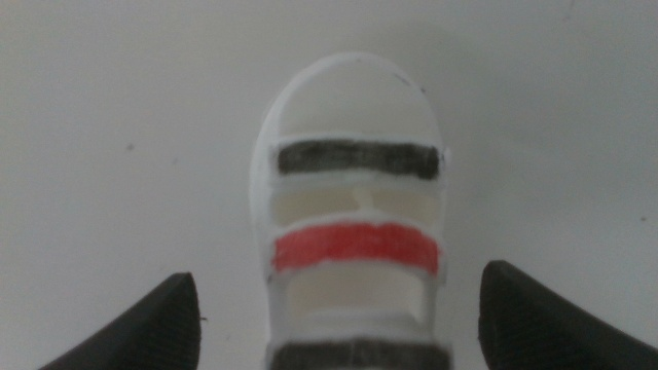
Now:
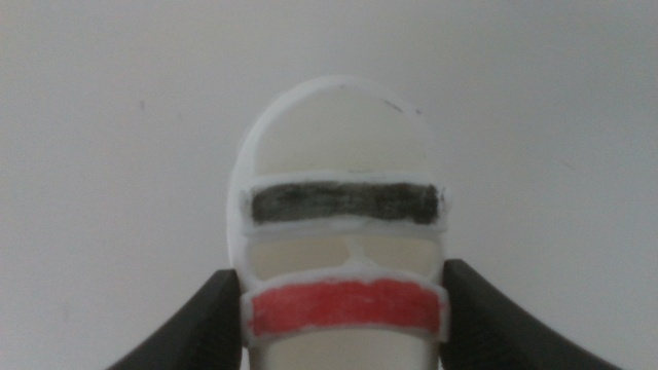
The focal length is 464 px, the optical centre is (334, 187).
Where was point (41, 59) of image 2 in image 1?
[24, 95]
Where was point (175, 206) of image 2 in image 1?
[181, 267]
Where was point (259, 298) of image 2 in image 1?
moved
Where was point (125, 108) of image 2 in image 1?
[123, 153]
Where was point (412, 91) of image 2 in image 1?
[464, 130]
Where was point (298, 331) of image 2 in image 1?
moved
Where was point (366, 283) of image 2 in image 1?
moved
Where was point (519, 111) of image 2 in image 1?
[593, 153]
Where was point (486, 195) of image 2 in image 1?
[551, 253]
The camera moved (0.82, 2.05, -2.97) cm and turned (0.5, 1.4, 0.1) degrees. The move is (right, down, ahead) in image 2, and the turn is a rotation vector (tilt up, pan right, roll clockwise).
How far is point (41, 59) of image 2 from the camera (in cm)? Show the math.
In image 1: (24, 95)
Lens distortion: small
Corrected for the turn = (24, 95) rotated by (-0.5, -1.4, -0.1) degrees = (8, 98)
Shift in y = 98 - 59 = 39 px
Pixels from centre = 98 - 187 = -89 px
Depth = (focal length * move down - pixels from centre * move ahead) / shift = (464 * 2.05 - (-89) * (-2.97)) / 39 = (951.2 - 264.33) / 39 = 686.87 / 39 = 17.6 cm
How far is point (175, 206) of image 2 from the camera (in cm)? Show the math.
In image 1: (181, 267)
Lens distortion: small
Corrected for the turn = (181, 267) rotated by (-0.5, -1.4, -0.1) degrees = (168, 272)
Shift in y = 272 - 206 = 66 px
Pixels from centre = 272 - 187 = 85 px
Depth = (focal length * move down - pixels from centre * move ahead) / shift = (464 * 2.05 - 85 * (-2.97)) / 66 = (951.2 - (-252.45)) / 66 = 1203.65 / 66 = 18.2 cm
